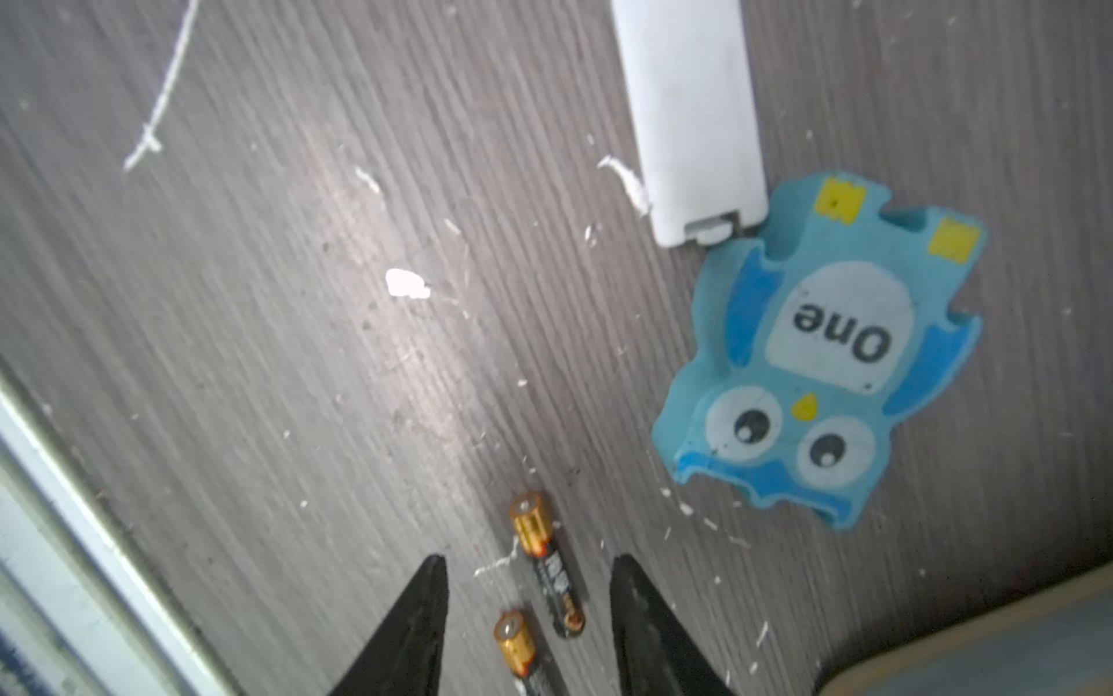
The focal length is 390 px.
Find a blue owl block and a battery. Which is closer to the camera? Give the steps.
Blue owl block: at (832, 341), depth ~ 8.4 cm
Battery: at (531, 518), depth ~ 10.8 cm
Compare the depths: 8.4 < 10.8
Answer: blue owl block
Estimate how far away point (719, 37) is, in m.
0.082
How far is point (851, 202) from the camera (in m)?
0.077
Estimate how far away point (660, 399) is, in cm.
10.7
